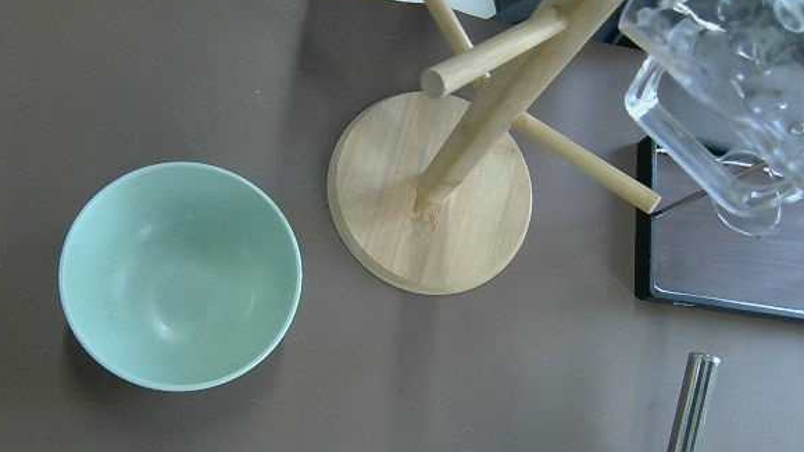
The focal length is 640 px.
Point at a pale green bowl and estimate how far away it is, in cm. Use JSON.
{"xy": [182, 257], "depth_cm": 41.2}
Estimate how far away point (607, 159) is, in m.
0.498
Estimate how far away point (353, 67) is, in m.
0.474
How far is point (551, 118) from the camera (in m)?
0.495
